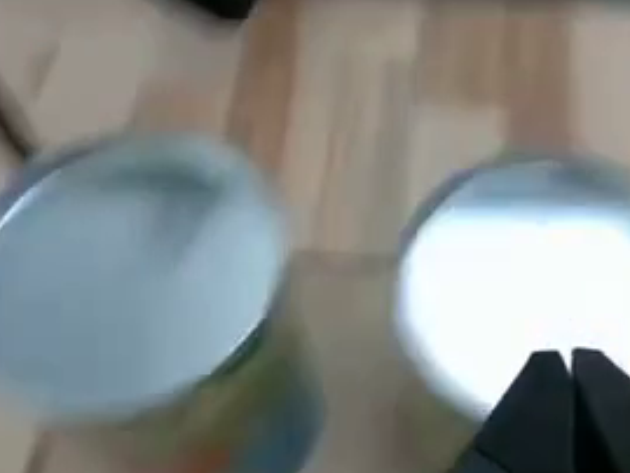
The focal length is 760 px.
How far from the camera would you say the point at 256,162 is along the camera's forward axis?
36.6 cm

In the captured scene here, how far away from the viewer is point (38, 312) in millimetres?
175

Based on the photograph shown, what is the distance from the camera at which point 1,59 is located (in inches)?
16.25

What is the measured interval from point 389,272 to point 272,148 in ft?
0.284

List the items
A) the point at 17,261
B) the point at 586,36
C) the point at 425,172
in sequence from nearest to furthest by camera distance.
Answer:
the point at 17,261, the point at 425,172, the point at 586,36

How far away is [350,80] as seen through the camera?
38.8 cm

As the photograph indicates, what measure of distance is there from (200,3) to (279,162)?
0.100m

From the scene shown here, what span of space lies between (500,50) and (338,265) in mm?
151

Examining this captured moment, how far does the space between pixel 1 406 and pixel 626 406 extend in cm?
28.3

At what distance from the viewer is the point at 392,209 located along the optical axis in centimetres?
34.4

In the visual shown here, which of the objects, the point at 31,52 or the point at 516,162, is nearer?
the point at 516,162

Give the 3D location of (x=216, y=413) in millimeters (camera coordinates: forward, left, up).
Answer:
(182, 21, -40)

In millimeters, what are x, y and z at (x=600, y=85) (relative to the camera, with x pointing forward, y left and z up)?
(373, -145, 78)

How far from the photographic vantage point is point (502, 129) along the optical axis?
1.191ft

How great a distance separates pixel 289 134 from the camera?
373mm

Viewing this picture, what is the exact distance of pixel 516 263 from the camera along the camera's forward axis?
168mm

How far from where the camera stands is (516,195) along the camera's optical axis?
178mm

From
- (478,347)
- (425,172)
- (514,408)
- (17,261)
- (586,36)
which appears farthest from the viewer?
(586,36)

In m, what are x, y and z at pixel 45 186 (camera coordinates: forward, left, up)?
(0.191, 0.059, 0.011)

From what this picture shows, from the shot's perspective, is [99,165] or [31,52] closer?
[99,165]

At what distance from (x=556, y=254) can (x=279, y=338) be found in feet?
0.228

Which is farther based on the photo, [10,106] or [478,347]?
[10,106]

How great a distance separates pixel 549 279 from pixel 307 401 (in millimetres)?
100
